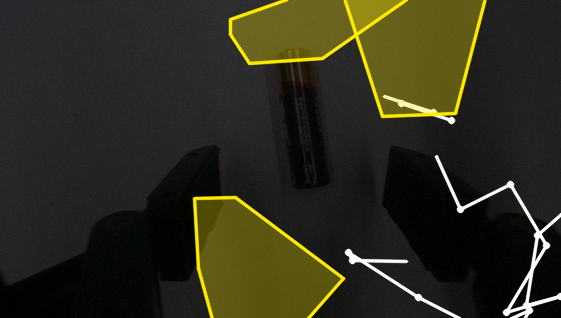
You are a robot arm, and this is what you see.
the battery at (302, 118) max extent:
5 centimetres
